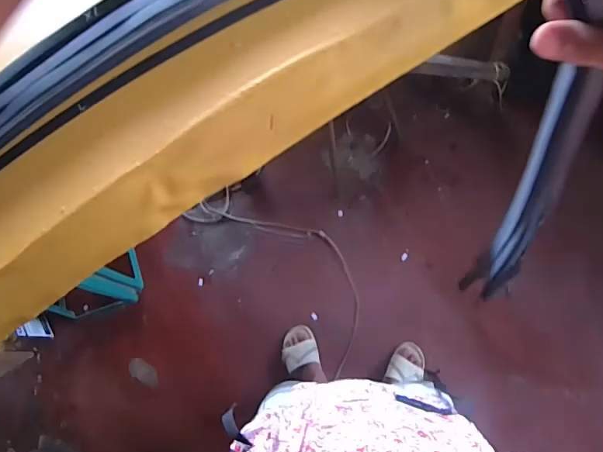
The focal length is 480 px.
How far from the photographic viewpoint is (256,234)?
4.981ft

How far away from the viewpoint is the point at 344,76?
0.752 m

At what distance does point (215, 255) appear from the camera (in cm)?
152.5

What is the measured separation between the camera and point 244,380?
144.7cm

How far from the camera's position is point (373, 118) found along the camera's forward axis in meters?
1.508

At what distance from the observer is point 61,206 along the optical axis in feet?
2.459

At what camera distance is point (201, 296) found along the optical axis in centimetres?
152.5

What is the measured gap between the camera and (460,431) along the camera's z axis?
0.420 meters
